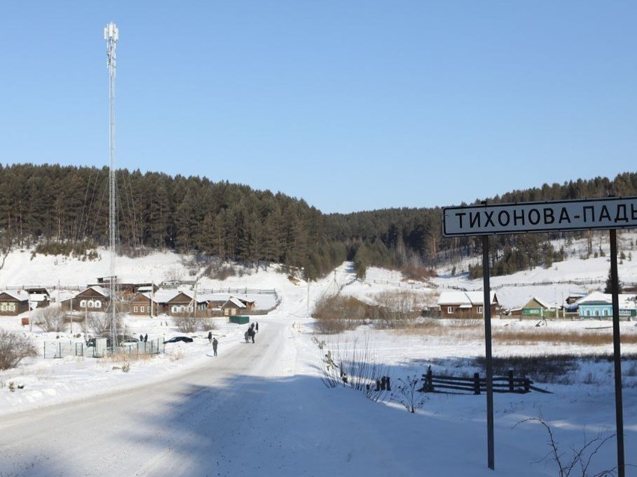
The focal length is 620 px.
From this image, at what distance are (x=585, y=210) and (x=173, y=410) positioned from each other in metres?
11.5

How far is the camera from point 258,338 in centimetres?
5606

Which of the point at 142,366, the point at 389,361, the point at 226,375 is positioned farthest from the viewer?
the point at 389,361

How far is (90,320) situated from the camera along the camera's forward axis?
59.6m

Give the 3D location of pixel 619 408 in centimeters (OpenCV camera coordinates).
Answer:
(313, 177, 641)

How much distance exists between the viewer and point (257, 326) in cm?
7182

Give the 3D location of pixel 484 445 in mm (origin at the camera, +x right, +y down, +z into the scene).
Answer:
(2258, 2827, 8389)

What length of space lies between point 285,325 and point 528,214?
6934 centimetres

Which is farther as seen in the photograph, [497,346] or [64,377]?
[497,346]

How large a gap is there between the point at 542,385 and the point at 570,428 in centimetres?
1236

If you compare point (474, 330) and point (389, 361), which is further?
point (474, 330)

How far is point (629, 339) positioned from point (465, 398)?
35190mm

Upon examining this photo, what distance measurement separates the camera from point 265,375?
2682cm

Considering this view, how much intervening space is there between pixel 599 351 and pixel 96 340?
1375 inches

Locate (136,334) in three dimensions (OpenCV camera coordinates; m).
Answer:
(-18.65, 9.81, 62.77)

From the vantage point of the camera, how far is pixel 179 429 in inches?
478

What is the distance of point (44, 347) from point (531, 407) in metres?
36.5

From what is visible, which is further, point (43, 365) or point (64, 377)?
point (43, 365)

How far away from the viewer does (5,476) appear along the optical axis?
26.6ft

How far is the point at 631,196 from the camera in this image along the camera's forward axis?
6728 mm

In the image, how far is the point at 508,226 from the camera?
22.8 ft

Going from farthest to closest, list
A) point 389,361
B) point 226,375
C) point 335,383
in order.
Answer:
point 389,361, point 226,375, point 335,383

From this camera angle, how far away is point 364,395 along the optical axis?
16981 millimetres
